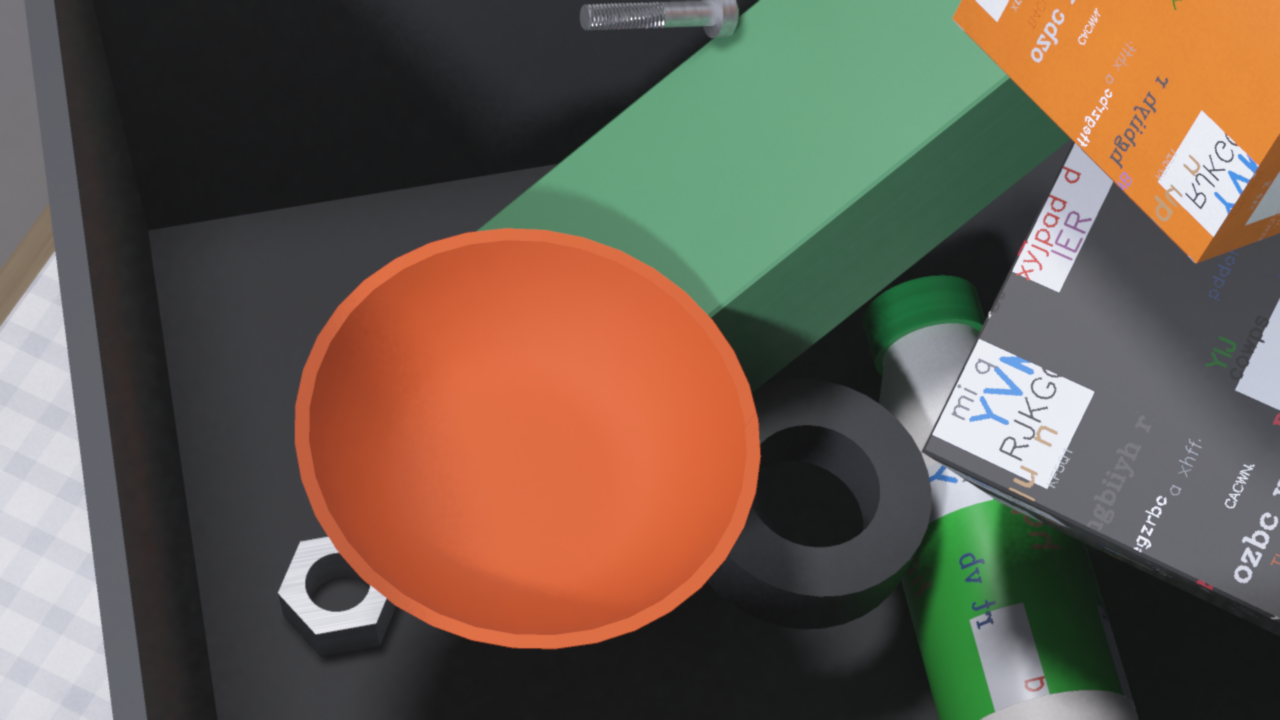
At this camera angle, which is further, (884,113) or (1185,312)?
(884,113)

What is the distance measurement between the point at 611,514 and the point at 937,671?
10.0 centimetres

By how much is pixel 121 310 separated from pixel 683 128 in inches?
5.58

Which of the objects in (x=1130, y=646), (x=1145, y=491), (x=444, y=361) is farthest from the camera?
(x=1130, y=646)

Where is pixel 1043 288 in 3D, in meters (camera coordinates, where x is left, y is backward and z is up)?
(-0.086, -0.659, 0.015)

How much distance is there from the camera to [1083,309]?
65.6cm

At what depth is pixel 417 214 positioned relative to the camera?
2.722 ft

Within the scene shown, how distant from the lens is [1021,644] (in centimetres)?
71.8

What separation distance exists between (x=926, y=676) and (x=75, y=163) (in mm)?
280

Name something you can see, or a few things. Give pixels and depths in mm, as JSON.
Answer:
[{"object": "bolt", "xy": [664, 15], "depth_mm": 702}]

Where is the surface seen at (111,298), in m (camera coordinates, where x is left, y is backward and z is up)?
(0.106, -0.618, 0.012)

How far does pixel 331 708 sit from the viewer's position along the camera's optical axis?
0.76m

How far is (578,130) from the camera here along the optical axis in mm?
826

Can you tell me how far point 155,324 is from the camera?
77.9cm

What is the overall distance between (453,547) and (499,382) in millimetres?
42

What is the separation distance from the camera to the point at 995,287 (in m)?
0.82

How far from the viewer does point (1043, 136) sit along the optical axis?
70.9cm

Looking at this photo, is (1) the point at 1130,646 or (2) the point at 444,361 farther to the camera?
(1) the point at 1130,646
